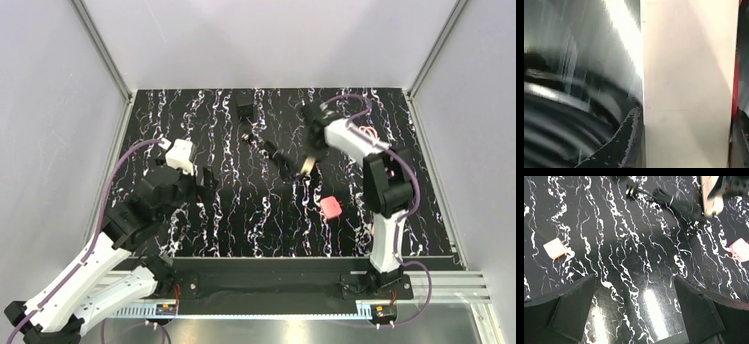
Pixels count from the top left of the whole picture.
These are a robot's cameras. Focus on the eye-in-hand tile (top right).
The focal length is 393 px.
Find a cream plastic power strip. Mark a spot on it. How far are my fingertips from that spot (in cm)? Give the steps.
Where the fingertips would meet: pixel (690, 120), depth ~ 14.9 cm
Cream plastic power strip: pixel (686, 5), depth ~ 10.9 cm
Forward = object depth - fingertip depth = 10.9 - 14.9 = -4.0 cm
Right of the fingertips ~ -0.1 cm
Down from the fingertips ~ -3.7 cm
Distance = sqrt(forward**2 + right**2 + down**2) = sqrt((-4.0)**2 + (-0.1)**2 + (-3.7)**2) = 5.4 cm
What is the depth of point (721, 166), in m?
0.13
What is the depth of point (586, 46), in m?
0.19
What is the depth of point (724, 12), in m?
0.11
